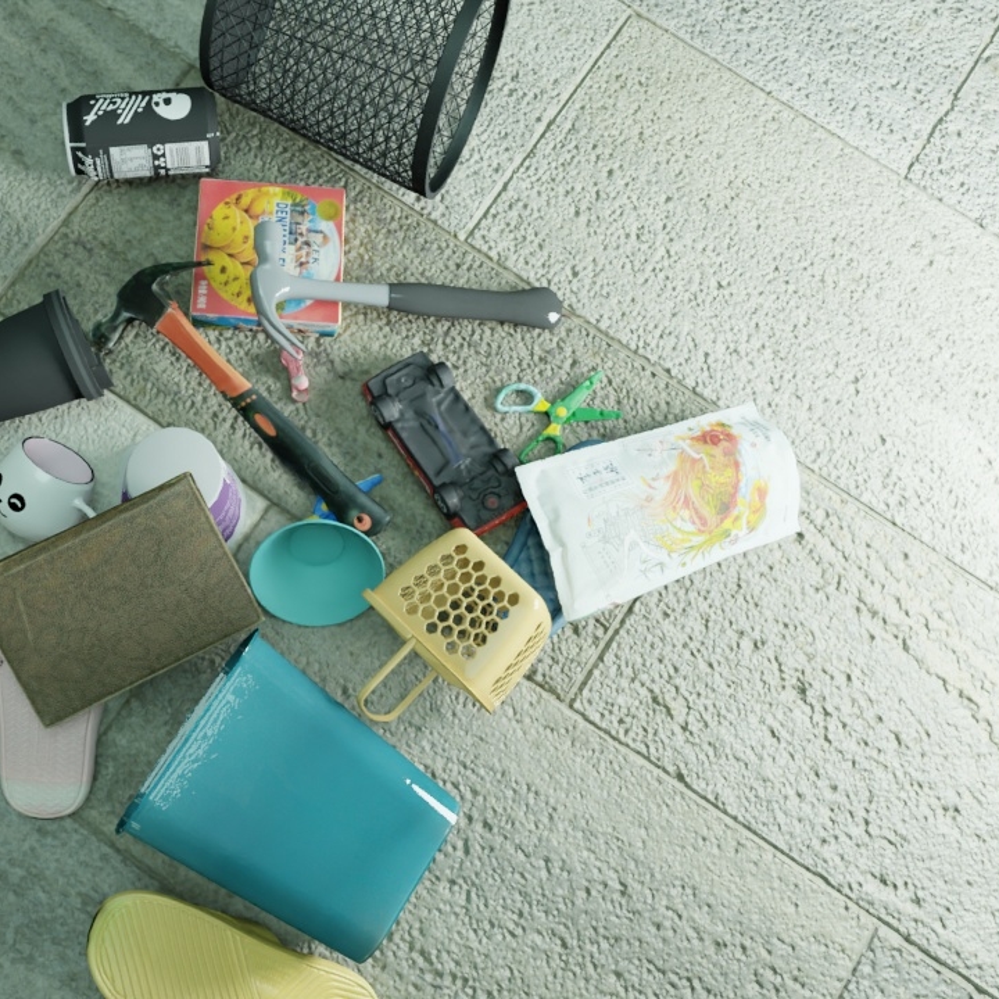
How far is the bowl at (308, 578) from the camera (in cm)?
115.4
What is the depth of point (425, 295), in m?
1.201
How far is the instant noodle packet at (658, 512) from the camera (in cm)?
116.6
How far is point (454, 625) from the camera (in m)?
1.010
